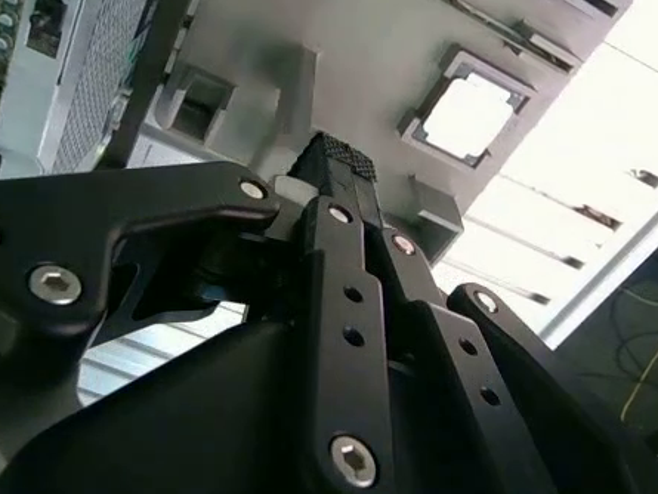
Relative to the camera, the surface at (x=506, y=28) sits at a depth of 32.8 cm.
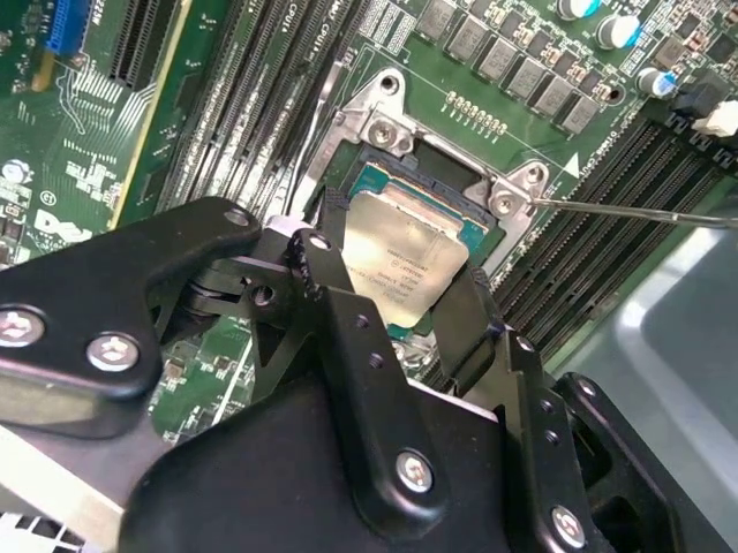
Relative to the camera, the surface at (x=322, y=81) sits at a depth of 13.6 cm.
